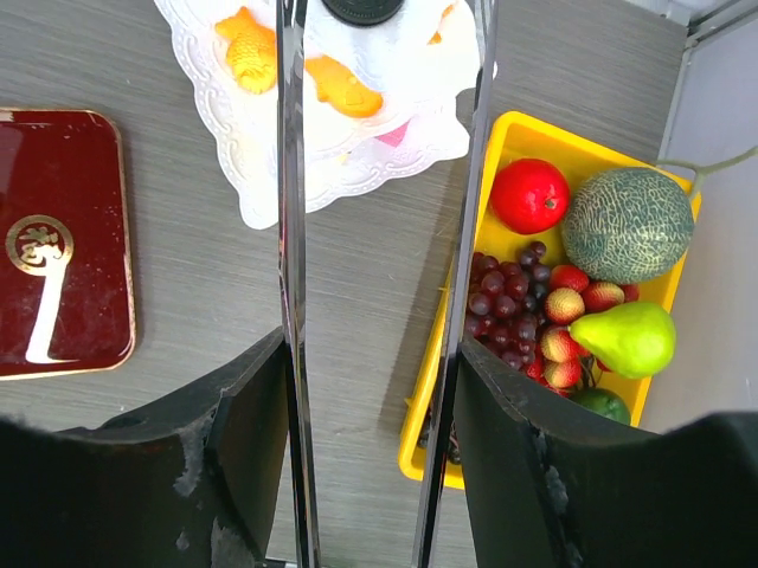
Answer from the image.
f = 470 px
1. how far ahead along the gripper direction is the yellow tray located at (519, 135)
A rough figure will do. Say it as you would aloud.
thirty-four centimetres
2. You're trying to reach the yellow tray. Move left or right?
right
